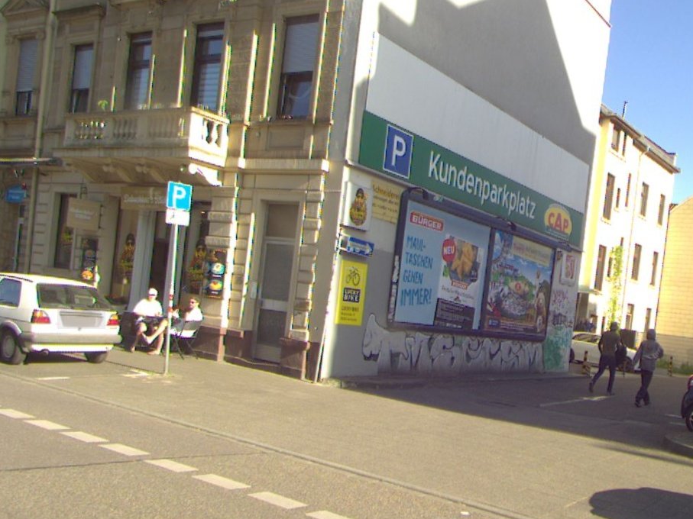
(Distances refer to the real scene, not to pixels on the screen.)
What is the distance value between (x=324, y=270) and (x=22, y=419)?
274 inches

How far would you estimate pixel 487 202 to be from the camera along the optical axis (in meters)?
18.9

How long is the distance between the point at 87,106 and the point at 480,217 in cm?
1015

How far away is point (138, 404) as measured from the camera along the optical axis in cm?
1103

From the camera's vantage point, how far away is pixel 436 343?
1762 cm

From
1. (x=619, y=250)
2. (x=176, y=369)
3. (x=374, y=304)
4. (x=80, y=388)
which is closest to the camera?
(x=80, y=388)

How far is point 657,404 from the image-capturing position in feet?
55.6

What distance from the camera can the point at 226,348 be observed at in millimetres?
16360

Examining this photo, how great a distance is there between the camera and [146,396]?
1165 centimetres

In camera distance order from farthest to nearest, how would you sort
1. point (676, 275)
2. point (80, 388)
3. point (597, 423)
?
1. point (676, 275)
2. point (597, 423)
3. point (80, 388)

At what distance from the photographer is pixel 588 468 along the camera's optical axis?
349 inches

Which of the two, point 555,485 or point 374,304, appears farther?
point 374,304

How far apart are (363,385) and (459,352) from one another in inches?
172

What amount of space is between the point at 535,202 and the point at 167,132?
9.85 m

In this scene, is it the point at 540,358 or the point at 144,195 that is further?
the point at 540,358

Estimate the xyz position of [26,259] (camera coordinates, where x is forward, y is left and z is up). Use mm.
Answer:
(21531, 8164, -96)

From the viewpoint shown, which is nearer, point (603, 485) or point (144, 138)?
point (603, 485)

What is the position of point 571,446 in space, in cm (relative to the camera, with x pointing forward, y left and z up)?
(1030, -320, -256)

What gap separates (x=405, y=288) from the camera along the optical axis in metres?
16.5

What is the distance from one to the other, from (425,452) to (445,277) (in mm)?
8768

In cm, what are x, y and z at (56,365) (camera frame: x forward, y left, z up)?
(1392, 488, -180)

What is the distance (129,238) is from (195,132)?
4265mm

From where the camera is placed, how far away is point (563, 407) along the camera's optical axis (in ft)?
50.1
